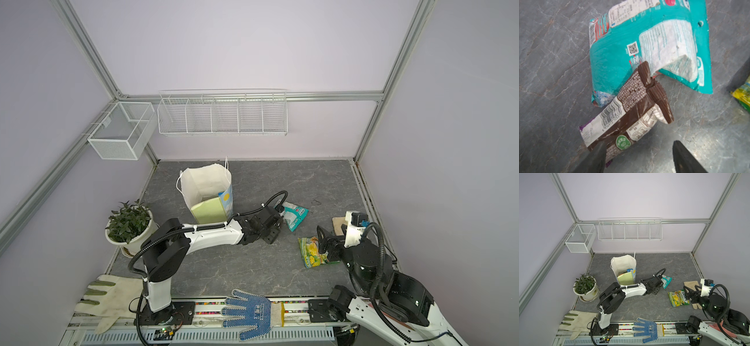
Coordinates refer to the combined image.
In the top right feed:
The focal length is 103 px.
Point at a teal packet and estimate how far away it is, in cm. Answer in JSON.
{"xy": [616, 52], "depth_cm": 11.9}
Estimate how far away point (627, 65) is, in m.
0.12
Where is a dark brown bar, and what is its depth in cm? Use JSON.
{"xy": [632, 107], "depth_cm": 9.6}
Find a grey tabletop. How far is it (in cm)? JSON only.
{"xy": [537, 63], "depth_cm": 17.6}
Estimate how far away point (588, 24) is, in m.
0.18
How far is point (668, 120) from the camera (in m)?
0.10
